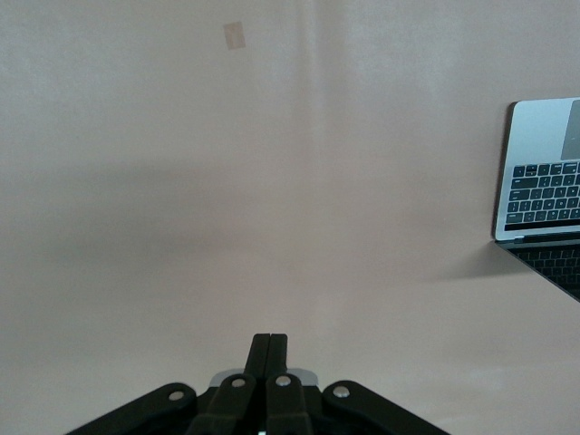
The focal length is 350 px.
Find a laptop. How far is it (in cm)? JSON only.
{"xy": [536, 227], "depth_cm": 55.1}
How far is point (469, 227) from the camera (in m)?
0.55
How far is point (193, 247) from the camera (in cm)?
53.8
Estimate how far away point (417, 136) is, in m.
0.50
